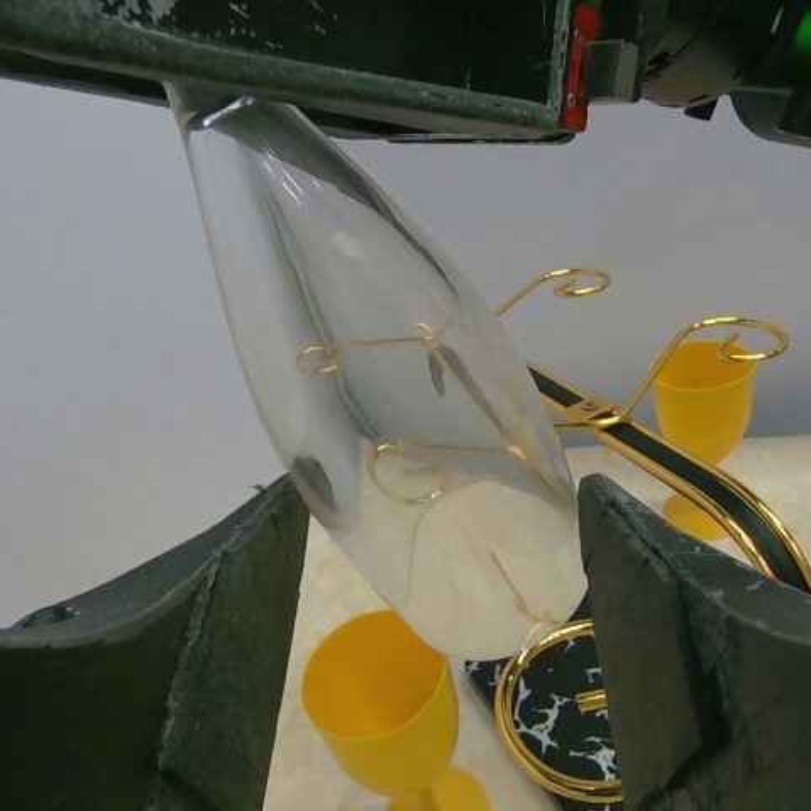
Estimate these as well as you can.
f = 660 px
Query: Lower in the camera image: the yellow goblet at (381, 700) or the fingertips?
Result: The yellow goblet at (381, 700) is lower in the camera image.
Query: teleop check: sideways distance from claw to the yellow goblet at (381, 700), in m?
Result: Maybe 0.038 meters left.
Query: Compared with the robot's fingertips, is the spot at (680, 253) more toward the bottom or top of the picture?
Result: The spot at (680, 253) is closer to the top edge than the robot's fingertips.
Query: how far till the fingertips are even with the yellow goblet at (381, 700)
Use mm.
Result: 43 millimeters along the approach axis.
